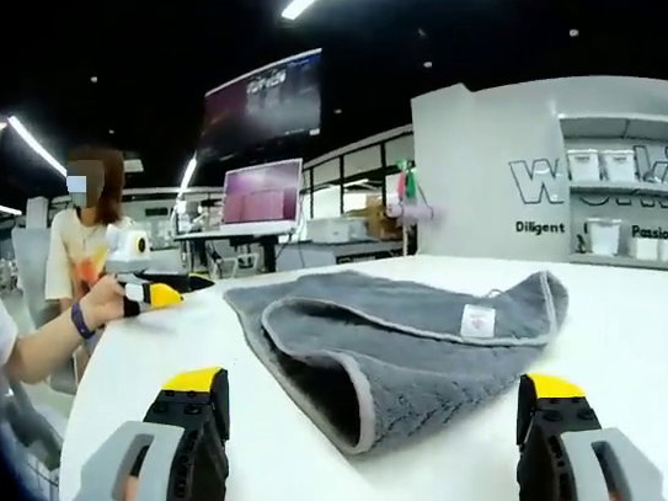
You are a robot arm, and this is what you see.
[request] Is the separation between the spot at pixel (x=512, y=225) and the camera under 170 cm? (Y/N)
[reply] N
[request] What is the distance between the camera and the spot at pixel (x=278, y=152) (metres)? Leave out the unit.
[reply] 0.879
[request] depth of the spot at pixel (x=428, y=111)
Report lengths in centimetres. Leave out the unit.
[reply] 264.3
